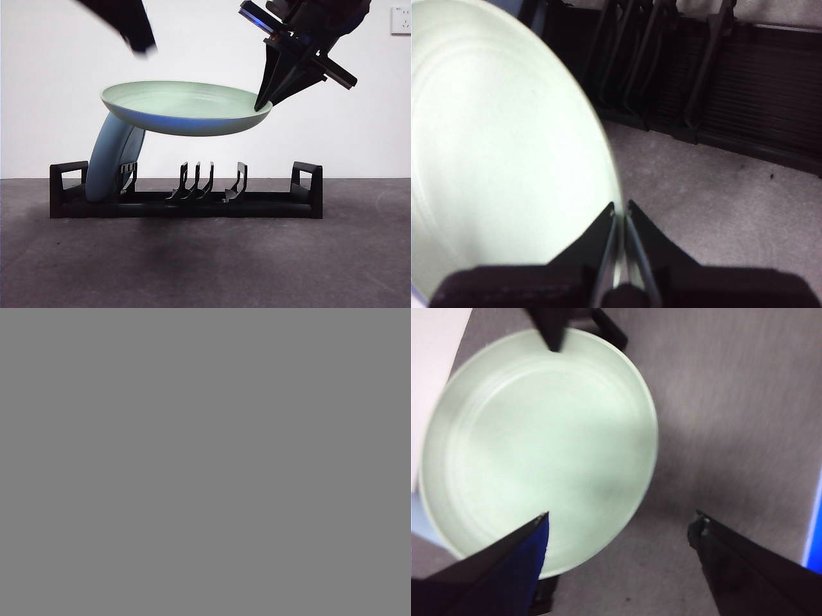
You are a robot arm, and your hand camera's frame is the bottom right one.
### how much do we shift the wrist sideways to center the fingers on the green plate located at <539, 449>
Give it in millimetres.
Approximately 73 mm to the left.

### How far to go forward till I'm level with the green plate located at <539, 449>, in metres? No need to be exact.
Estimated 0.14 m.

